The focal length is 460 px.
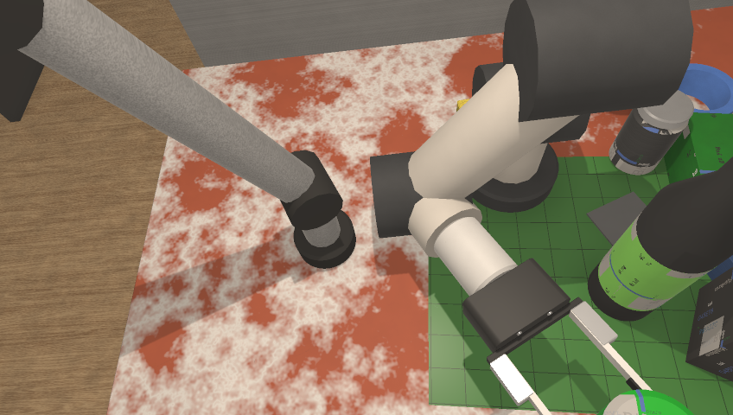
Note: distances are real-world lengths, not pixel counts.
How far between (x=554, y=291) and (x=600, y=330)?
4.9cm

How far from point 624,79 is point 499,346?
24.2 cm

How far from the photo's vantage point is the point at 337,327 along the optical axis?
1.882 ft

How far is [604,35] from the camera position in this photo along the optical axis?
12.58 inches

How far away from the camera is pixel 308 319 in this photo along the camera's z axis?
1.911 feet

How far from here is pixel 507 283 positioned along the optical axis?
1.434 ft

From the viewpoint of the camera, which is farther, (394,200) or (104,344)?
(104,344)

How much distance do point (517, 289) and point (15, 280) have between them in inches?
69.43

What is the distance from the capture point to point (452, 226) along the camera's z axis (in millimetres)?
474

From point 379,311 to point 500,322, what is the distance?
194mm

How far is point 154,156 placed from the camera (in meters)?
1.779

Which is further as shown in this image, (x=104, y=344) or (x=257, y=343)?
(x=104, y=344)

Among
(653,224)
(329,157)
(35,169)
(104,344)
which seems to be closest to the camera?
(653,224)

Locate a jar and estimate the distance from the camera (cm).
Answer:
[650,134], 56.2 cm

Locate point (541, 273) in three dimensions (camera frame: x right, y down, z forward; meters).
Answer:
(0.166, 0.063, 0.436)

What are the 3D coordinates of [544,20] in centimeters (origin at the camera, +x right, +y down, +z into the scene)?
(12.6, -13.2, 32.3)

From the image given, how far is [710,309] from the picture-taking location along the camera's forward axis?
500mm

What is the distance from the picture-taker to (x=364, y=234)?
0.634 meters
